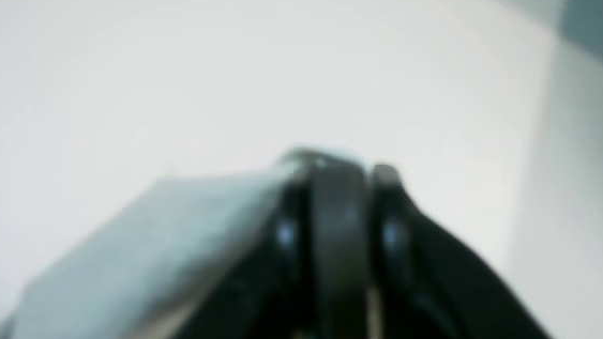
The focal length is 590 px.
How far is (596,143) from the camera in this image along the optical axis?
1.126 ft

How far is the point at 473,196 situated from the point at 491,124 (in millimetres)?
47

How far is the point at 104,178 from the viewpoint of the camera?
0.838 feet

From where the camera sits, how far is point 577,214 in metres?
0.319

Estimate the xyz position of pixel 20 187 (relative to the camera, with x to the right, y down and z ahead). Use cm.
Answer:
(-10.9, 0.8, 24.5)

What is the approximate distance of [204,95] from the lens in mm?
283

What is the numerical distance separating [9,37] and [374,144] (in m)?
0.165

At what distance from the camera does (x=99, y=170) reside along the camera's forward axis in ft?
0.839

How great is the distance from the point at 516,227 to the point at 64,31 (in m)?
0.235

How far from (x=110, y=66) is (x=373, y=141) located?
12.5cm

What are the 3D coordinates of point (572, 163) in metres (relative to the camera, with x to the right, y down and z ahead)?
(0.159, -0.004, 0.332)

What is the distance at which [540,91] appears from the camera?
0.345 m

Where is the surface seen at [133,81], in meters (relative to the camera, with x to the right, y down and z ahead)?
(-0.072, -0.037, 0.275)

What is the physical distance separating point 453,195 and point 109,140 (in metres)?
0.166

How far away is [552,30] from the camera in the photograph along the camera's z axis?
14.42 inches

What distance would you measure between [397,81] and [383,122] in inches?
1.05

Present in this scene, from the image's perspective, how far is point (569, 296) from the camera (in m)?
0.297

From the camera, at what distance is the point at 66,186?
250 millimetres
